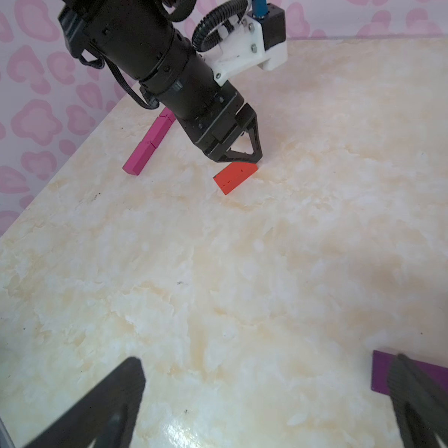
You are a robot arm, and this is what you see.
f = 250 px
If I'm looking through this camera, how far away is the purple block at (379,371)?
[a] 0.15 metres
[b] 0.30 metres
[c] 0.21 metres

c

how much left or right till im lined up with the purple block at (379,371)
[a] left: 0.10 metres
[b] right: 0.10 metres

b

